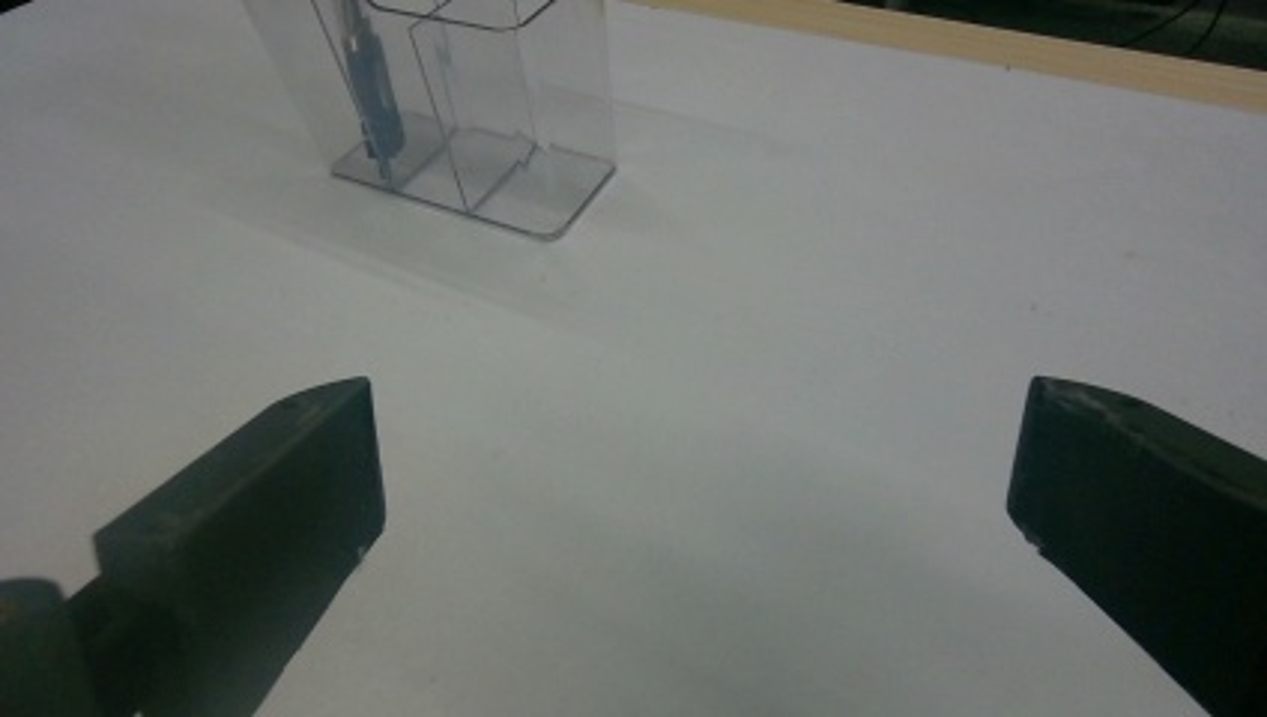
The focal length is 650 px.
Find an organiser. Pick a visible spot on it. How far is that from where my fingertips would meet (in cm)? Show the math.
Where the fingertips would meet: at (683, 395), depth ≈ 11.2 cm
Organiser: at (449, 91), depth ≈ 22.4 cm
Forward = object depth - fingertip depth = 22.4 - 11.2 = 11.2 cm
Right of the fingertips ≈ -7.2 cm
Down from the fingertips ≈ -9.9 cm
Total distance = √(forward² + right² + down²) = √(11.2² + (-7.2)² + (-9.9)²) = 16.6 cm
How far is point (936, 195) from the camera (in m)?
0.269
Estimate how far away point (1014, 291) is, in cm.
23.4
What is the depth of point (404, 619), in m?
0.173
